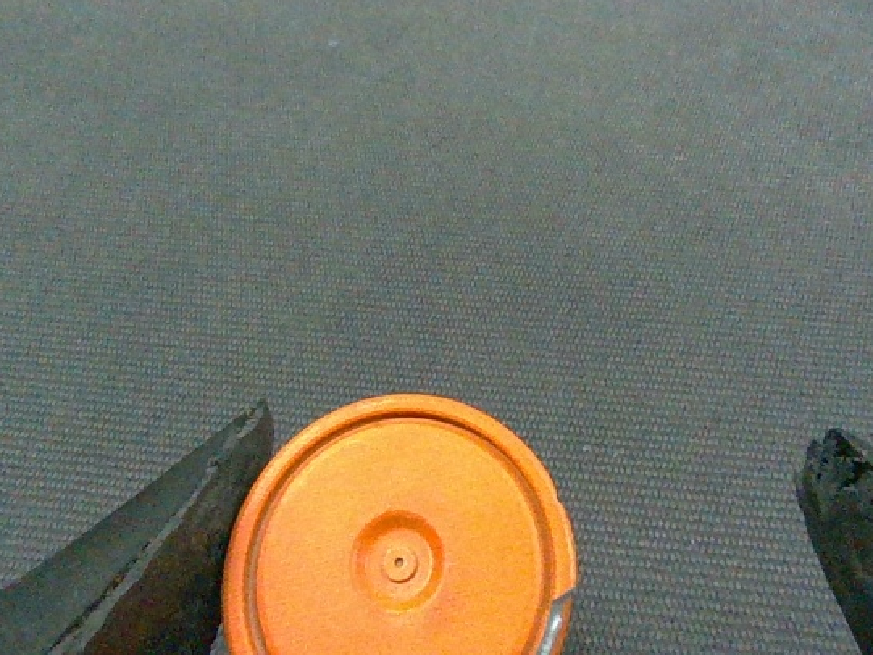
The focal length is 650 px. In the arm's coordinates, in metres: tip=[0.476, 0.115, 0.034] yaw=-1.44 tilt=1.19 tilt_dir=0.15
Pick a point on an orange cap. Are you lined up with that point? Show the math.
Orange cap: at (397, 550)
Going straight down, the gripper lands at: (511, 556)
Gap right in the image ≈ -0.017 m
Gap up in the image ≈ -0.020 m
Image right, in the arm's axes = (cos(yaw), sin(yaw)) = (cos(-1.44), sin(-1.44)) = (0.130, -0.991)
Image up, in the arm's axes = (-sin(yaw), cos(yaw)) = (0.991, 0.130)
Move = gap right × image right + gap up × image up = -0.017 × (0.130, -0.991) + (-0.020) × (0.991, 0.130) = (-0.022, 0.014) m
Target = tip + move = (0.476, 0.115) + (-0.022, 0.014) = (0.454, 0.129) m
Length of the move = √((-0.022)² + 0.014²) = 0.026 m
Lined up (within 0.02 m)? 0.026 ≥ 0.02, so no
